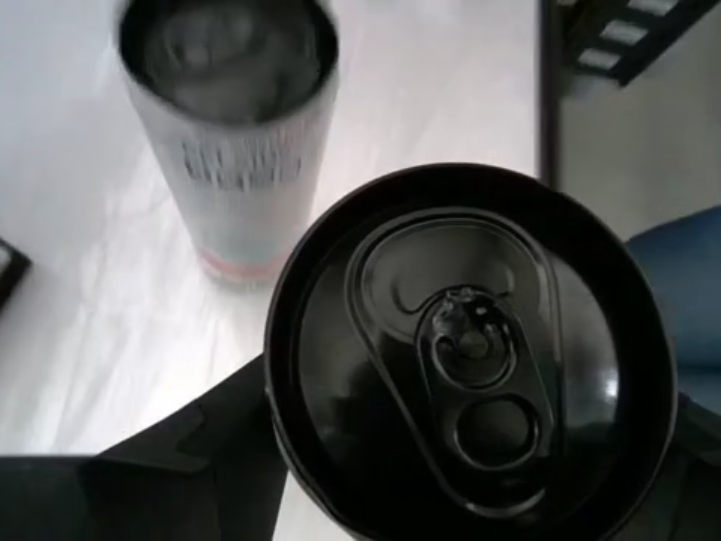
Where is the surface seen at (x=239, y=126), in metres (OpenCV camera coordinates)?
(-0.029, -0.034, 0.117)

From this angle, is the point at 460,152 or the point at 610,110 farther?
the point at 610,110

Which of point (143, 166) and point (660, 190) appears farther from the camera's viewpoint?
point (660, 190)

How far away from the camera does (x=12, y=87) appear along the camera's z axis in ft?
0.90

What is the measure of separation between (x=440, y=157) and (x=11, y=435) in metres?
0.28

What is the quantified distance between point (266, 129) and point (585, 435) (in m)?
0.10

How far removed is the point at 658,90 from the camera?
1453 mm

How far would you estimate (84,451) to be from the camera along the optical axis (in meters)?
0.23

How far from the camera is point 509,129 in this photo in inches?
13.19

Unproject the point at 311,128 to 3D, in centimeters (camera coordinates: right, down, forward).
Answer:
(-1.3, -3.9, 13.3)

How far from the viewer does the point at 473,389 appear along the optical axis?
77mm

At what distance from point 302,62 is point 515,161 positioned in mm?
238

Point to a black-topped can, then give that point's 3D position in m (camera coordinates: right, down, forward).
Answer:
(470, 353), at (0.018, 0.014, 0.078)

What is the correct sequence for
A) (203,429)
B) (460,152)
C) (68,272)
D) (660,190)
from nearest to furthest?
(203,429)
(68,272)
(460,152)
(660,190)

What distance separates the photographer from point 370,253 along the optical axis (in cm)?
8.4

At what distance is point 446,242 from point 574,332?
0.084ft

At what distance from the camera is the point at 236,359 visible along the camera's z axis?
25.2 cm

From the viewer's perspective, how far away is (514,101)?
344 mm
